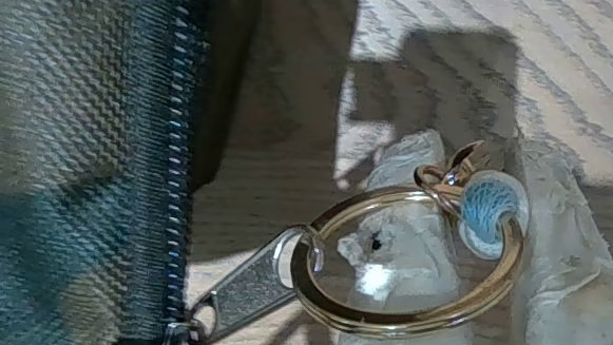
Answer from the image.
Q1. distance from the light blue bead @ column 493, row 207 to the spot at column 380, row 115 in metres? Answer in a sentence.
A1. The real-world distance between the light blue bead @ column 493, row 207 and the spot at column 380, row 115 is approximately 0.169 m.

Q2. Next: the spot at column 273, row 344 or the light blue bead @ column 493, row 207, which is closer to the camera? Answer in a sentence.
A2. Of the light blue bead @ column 493, row 207 and the spot at column 273, row 344, the one nearer the lens is the light blue bead @ column 493, row 207.

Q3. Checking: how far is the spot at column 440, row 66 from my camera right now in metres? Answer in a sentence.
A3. The estimated depth of the spot at column 440, row 66 from the camera is 0.264 m.

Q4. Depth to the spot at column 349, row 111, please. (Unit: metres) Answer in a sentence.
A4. Along the camera's viewing axis, the spot at column 349, row 111 is 0.267 m out.

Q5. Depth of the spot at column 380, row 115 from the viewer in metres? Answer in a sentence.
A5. The z-distance from the camera to the spot at column 380, row 115 is 0.267 m.

